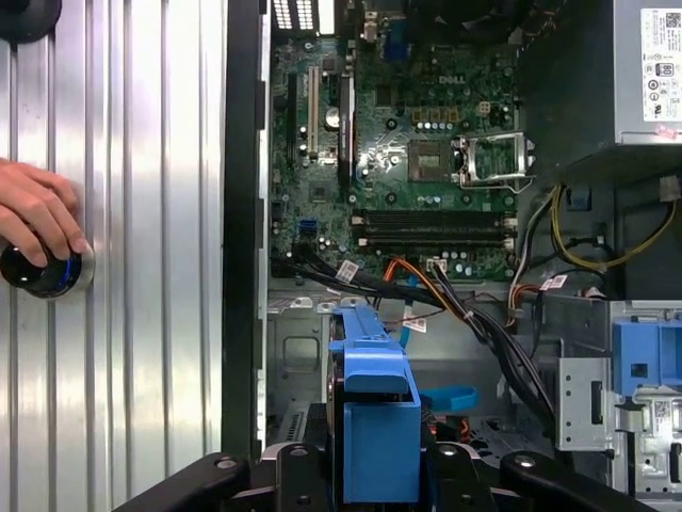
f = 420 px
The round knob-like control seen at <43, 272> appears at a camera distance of 38.4 centimetres.
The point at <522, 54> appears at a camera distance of 42.1 centimetres.
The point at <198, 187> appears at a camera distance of 43.9 centimetres.
